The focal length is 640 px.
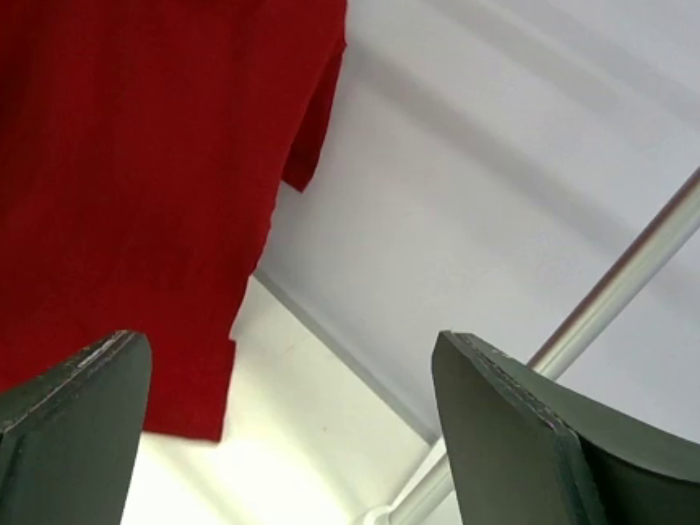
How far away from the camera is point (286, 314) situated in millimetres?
764

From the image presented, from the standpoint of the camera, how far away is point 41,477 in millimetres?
87

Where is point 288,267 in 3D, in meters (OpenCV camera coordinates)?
(-0.078, 0.006, 0.793)

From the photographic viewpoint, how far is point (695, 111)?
52.8 cm

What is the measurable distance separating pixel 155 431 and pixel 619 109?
491 mm

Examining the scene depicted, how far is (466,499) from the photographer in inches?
4.98

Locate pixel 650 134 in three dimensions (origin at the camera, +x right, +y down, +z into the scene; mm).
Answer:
(247, -106, 550)

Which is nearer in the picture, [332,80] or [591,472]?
[591,472]

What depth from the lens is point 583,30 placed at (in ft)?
1.798

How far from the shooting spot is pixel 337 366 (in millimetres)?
741

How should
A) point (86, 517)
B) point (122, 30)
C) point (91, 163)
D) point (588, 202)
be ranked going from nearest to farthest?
point (86, 517) → point (122, 30) → point (91, 163) → point (588, 202)

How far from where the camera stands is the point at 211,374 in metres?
0.640

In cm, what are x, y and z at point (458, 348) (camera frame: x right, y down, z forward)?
(2.2, 1.7, 13.2)

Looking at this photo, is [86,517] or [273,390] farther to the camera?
[273,390]

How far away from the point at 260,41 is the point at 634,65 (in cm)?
30.7

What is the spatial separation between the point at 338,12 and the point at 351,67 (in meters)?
0.103

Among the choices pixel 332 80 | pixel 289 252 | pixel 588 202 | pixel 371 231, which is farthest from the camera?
pixel 289 252

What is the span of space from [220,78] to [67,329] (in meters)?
0.271

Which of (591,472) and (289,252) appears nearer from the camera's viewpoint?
(591,472)

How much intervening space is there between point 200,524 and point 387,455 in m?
0.224

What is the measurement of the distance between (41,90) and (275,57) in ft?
0.643

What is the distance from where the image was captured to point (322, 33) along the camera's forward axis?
562 millimetres

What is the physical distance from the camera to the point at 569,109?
0.575m
